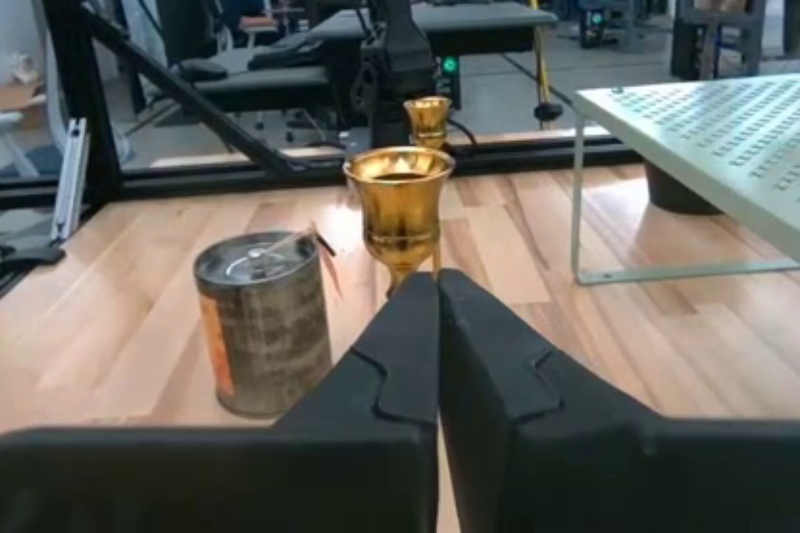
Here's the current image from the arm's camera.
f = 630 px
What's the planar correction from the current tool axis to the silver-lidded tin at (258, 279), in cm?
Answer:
7.6 cm to the left / 11.1 cm down
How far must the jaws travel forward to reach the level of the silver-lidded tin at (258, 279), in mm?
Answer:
210 mm
